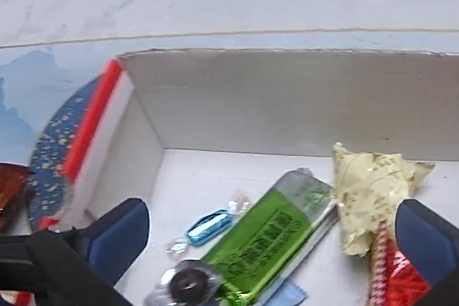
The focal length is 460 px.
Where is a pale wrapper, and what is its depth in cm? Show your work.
Pixel: (373, 184)
Edges: (364, 254), (383, 153)
Span in the image = √((383 − 364)² + (254 − 153)²) = 103 px
Real span ≈ 6.4 cm
Distance = focal length × real span ÷ span in the image = 460 × 6.4 ÷ 103 = 28.6 cm
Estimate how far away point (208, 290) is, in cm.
25.0
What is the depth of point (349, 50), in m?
0.265
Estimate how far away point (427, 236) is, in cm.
10.7
